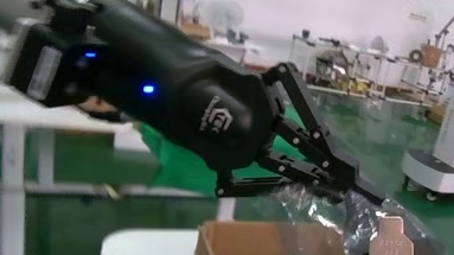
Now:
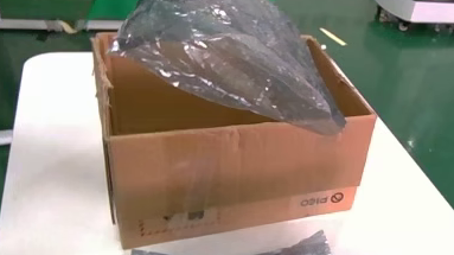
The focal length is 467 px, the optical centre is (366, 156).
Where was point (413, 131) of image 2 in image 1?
out of view
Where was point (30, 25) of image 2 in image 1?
[78, 190]
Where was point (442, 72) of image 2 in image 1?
out of view
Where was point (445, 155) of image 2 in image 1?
out of view
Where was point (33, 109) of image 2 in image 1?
out of view
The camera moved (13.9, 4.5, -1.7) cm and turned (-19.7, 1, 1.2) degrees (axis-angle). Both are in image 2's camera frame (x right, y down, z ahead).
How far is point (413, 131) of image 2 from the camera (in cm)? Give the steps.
In image 1: out of view, so can't triangulate
Depth: about 231.5 cm
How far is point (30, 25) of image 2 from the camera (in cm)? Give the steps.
In image 1: (78, 190)
Lens distortion: too large to triangulate
Depth: about 223.8 cm
